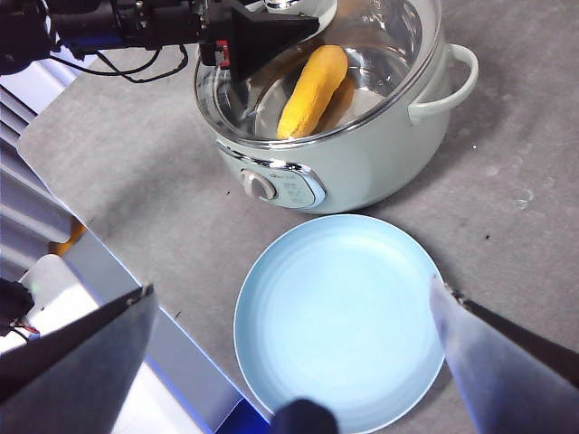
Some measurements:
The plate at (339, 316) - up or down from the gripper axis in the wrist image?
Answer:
Down
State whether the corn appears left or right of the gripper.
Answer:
Right
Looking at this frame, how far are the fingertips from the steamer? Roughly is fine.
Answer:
9 inches
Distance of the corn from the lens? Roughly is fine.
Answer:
17 inches
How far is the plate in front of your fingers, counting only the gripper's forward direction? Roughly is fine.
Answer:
8 inches
